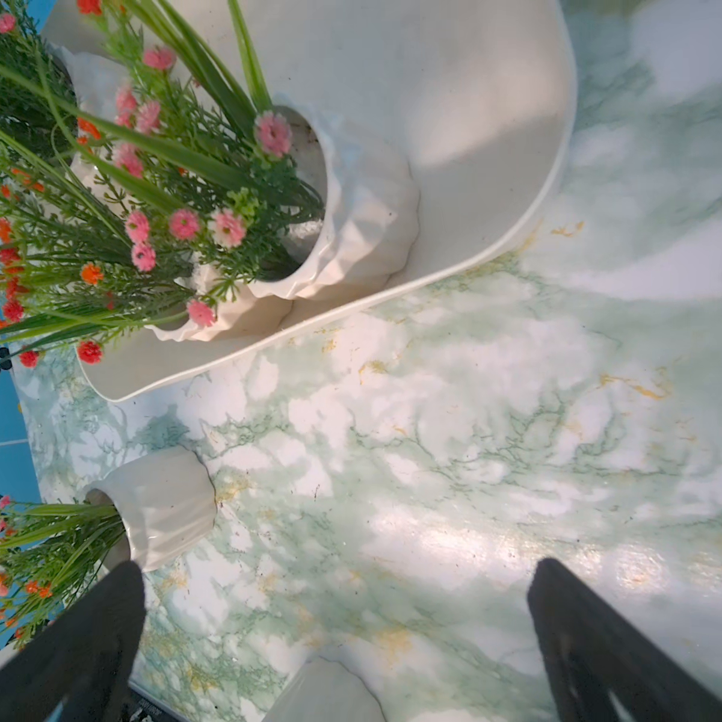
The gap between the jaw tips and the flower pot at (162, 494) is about 281 millimetres.
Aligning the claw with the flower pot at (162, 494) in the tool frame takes 138 millimetres left and 159 millimetres down.
